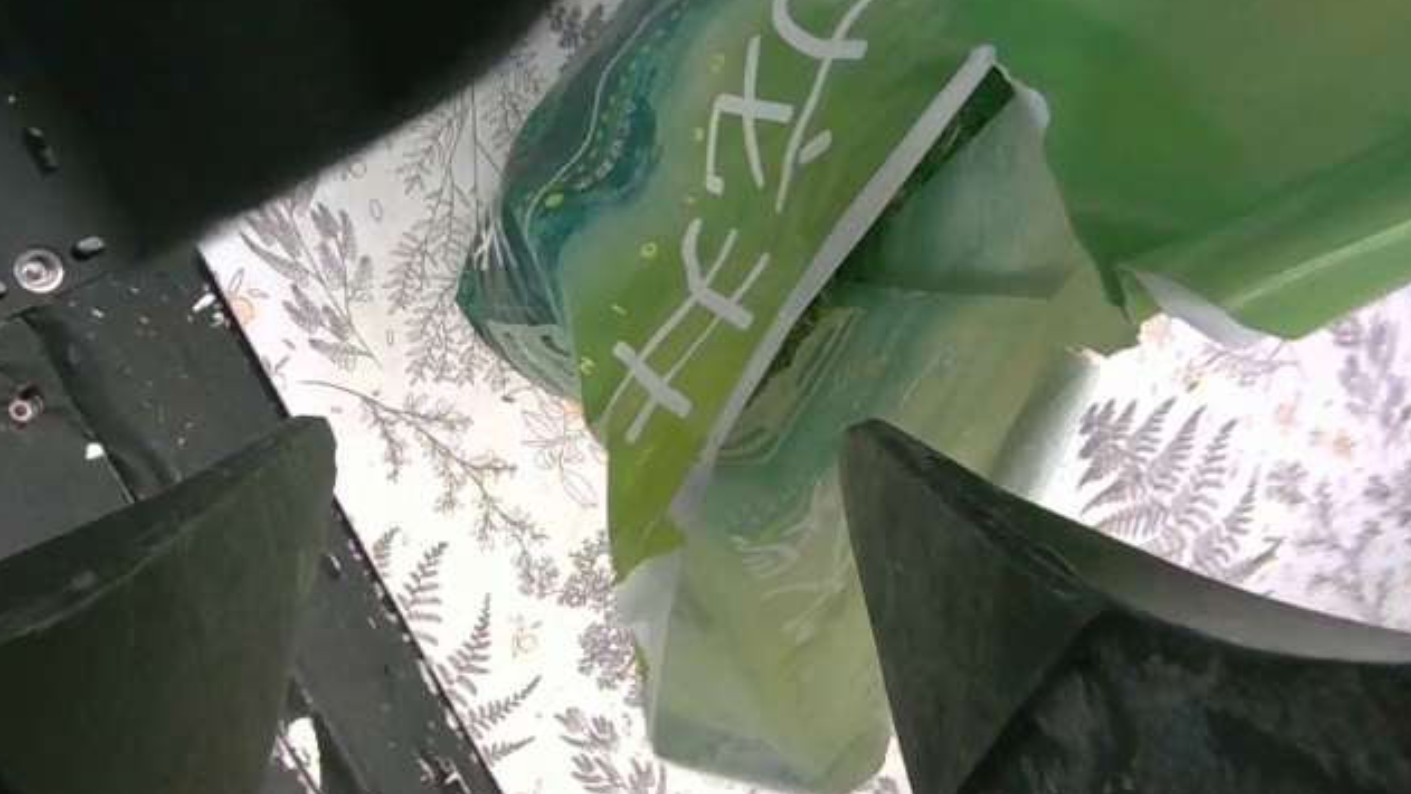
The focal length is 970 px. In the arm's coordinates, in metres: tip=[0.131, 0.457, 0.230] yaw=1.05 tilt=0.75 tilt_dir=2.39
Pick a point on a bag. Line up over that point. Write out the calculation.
Bag: pixel (1078, 77)
Spot straight below the gripper: (478, 295)
Gap right in the picture: about 0.060 m
Gap up in the picture: about 0.053 m
Picture right, in the arm's axes = (cos(yaw), sin(yaw)) = (cos(1.05), sin(1.05)) = (0.498, 0.867)
Picture up, in the arm's axes = (-sin(yaw), cos(yaw)) = (-0.867, 0.498)
Move = gap right * picture right + gap up * picture up = 0.060 * (0.498, 0.867) + 0.053 * (-0.867, 0.498) = (-0.016, 0.078) m
Goal = tip + move = (0.131, 0.457) + (-0.016, 0.078) = (0.115, 0.535) m
Distance to move = sqrt((-0.016)^2 + 0.078^2) = 0.080 m
Lined up before moving (within 0.02 m)? 0.080 >= 0.02, so no
